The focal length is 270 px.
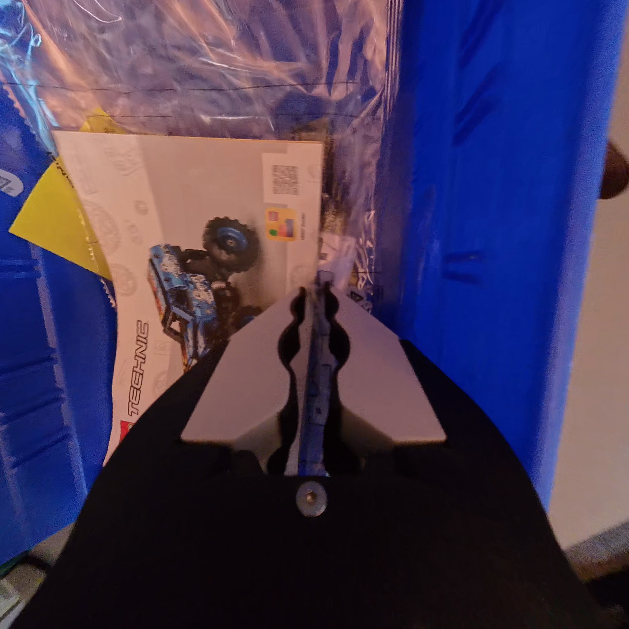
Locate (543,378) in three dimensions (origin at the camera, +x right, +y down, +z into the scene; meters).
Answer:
(0.050, 0.014, 0.058)

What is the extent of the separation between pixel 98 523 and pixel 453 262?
114 millimetres

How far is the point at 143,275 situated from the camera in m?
0.173

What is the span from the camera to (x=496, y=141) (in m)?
0.070

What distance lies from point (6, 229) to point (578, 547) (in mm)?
379

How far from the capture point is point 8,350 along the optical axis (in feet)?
0.482

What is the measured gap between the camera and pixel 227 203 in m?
0.150

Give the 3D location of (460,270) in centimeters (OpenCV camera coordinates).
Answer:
(4.9, -1.5, 8.9)

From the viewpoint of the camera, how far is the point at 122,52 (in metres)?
0.143

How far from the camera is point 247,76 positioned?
0.137 metres

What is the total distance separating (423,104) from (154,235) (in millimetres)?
158

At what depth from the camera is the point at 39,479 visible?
0.167 metres

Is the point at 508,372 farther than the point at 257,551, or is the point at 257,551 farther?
the point at 508,372

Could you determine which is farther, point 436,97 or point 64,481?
point 64,481

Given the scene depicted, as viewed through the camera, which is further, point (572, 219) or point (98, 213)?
point (98, 213)

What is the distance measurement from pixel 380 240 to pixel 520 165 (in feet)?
0.277

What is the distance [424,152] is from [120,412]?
0.255 meters

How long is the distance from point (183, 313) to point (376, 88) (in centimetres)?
16.5

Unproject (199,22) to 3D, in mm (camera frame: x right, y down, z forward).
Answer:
(-58, -147, 135)

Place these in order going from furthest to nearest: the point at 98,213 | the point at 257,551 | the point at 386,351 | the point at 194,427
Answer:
the point at 98,213 → the point at 386,351 → the point at 194,427 → the point at 257,551

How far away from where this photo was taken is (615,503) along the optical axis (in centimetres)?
15.4

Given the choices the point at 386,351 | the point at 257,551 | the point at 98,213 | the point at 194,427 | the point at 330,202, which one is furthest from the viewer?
the point at 98,213

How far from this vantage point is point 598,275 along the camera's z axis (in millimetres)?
137
